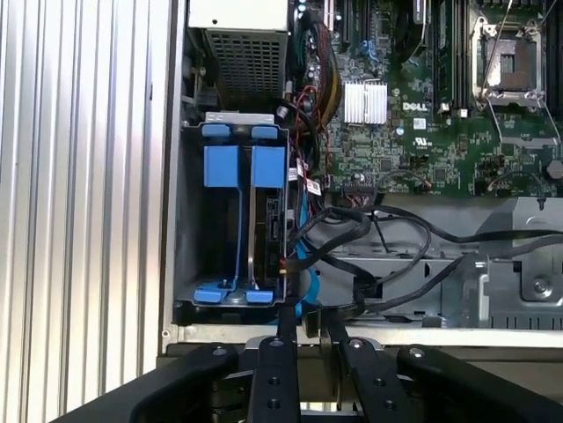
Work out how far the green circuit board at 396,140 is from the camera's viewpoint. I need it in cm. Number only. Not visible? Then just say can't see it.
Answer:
36.4
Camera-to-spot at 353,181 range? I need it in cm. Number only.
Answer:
36.2
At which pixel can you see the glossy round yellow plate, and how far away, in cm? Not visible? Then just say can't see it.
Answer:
can't see it
